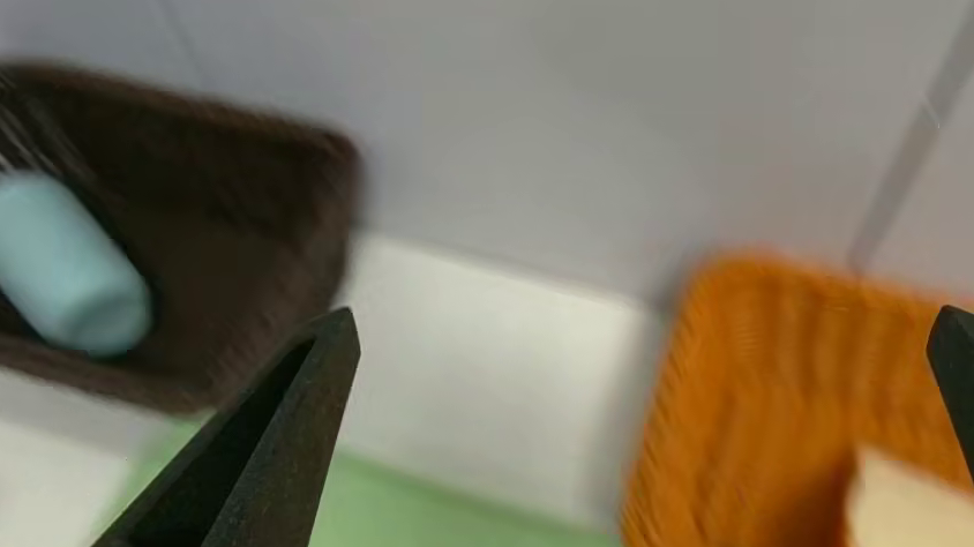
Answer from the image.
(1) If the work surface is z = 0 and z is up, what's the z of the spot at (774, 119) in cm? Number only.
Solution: 18.6
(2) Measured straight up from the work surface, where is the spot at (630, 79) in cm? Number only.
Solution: 19.2
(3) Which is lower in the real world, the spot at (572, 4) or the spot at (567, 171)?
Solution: spot at (567, 171)
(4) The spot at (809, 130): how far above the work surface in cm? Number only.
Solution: 18.4
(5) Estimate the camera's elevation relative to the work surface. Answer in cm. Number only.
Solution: 44.0
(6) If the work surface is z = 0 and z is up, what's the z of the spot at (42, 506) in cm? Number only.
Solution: 0.0
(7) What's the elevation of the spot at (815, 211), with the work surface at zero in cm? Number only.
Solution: 13.0
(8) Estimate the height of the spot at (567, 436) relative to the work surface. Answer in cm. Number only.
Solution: 0.0
